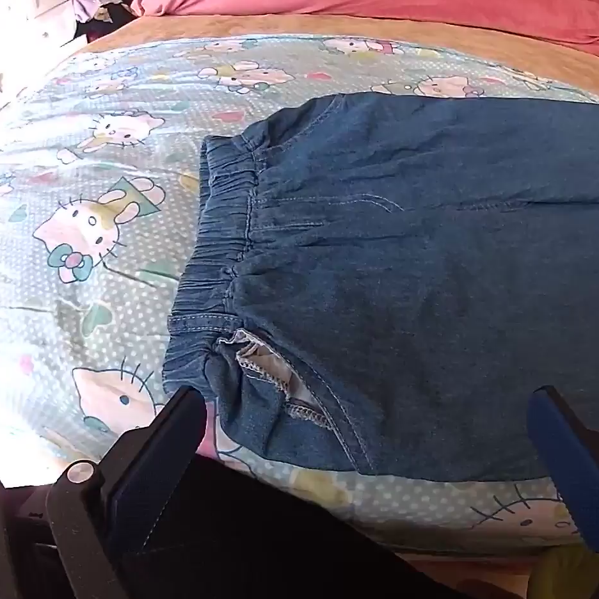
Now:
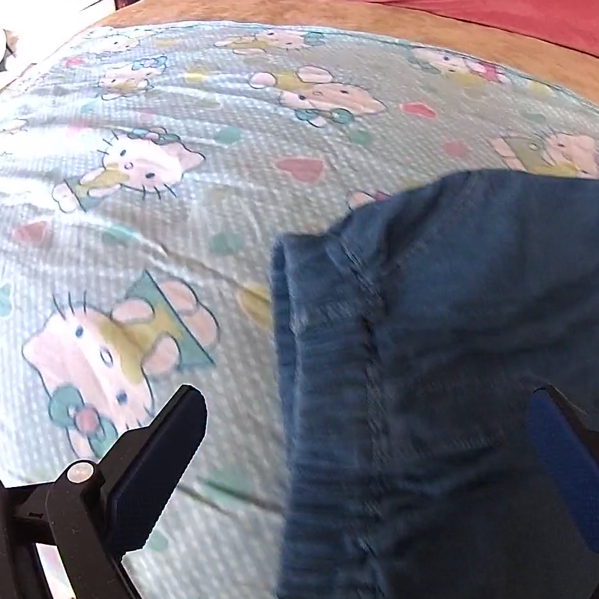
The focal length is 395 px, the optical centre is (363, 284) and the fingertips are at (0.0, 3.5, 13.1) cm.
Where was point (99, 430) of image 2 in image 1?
[80, 263]
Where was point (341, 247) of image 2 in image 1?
[241, 137]
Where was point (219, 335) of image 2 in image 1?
[165, 197]
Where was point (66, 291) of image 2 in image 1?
[68, 196]
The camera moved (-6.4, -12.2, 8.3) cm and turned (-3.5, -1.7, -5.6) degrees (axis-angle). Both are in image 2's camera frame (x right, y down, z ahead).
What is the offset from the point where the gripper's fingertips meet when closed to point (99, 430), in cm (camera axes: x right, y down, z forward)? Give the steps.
In image 1: (80, 263)
Lens distortion: too large to triangulate
Depth ≈ 15.2 cm
Right of the camera ≈ -13.0 cm
Down from the camera ≈ 7.2 cm
From the fingertips = (right, down, depth) − fingertips = (-13.0, 7.2, 15.2) − (0.0, 3.5, 13.1) = (-13.0, 3.7, 2.1) cm
Between the fingers? no
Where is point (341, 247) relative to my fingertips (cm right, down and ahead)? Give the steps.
In image 1: (241, 137)
Lens distortion: too large to triangulate
Depth ≈ 19.7 cm
Right of the camera = (x − centre x) × depth / focal length = (341 − 363) × 19.7 / 395 = -1.1 cm
Down from the camera = (y − centre y) × depth / focal length = (247 − 284) × 19.7 / 395 = -1.8 cm
From the fingertips = (right, down, depth) − fingertips = (-1.1, -1.8, 19.7) − (0.0, 3.5, 13.1) = (-1.1, -5.3, 6.6) cm
Between the fingers? no
